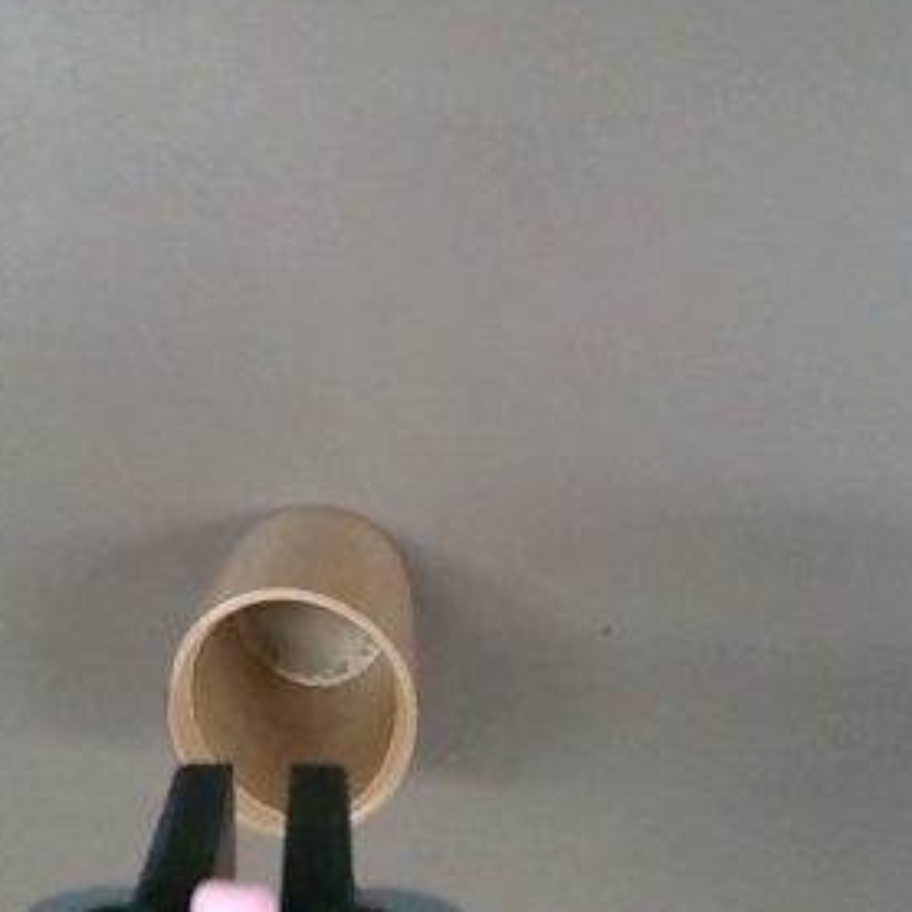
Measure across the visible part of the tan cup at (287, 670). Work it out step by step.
True size ≈ 7.7 cm
Edge pixels: (172, 670), (414, 670)
Size in the image = 414 - 172 = 242 px
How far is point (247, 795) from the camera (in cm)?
40.6
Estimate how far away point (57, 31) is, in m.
0.501
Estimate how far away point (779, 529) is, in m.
0.517
